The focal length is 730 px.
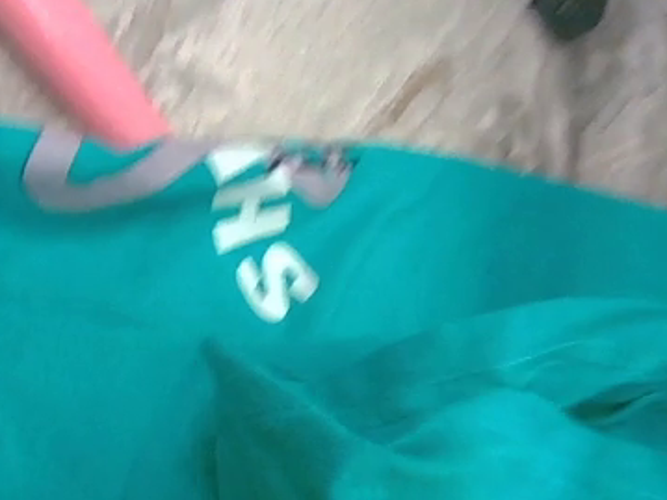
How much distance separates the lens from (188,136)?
0.921 feet

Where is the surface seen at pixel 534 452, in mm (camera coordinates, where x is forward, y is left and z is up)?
(137, -38, -39)

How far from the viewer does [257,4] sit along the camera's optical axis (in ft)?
1.05

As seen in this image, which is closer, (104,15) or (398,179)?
(104,15)

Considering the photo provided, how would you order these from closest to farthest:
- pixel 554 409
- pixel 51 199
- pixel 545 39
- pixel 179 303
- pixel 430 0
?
pixel 554 409 → pixel 51 199 → pixel 179 303 → pixel 430 0 → pixel 545 39

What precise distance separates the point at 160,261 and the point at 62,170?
0.05m

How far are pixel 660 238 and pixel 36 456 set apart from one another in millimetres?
400

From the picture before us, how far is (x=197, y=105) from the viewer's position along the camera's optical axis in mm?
288

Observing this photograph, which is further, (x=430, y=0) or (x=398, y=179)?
(x=430, y=0)

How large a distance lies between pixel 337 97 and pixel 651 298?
0.24 m

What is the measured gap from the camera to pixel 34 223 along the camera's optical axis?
0.23m

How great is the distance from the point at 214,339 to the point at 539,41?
31.0 cm

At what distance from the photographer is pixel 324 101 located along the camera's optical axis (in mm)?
329

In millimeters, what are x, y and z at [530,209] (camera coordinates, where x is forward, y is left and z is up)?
(395, -107, 22)

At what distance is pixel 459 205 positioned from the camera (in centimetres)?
36.0

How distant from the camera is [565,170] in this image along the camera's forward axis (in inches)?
17.09

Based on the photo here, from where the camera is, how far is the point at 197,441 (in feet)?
0.77

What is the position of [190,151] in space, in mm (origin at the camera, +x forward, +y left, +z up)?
(246, 48, 33)

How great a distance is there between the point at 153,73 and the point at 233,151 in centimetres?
5.1

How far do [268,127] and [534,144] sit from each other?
18.4 cm

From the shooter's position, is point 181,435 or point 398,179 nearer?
point 181,435

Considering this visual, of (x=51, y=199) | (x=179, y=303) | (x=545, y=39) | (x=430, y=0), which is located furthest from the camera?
(x=545, y=39)

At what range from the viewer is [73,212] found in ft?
0.75
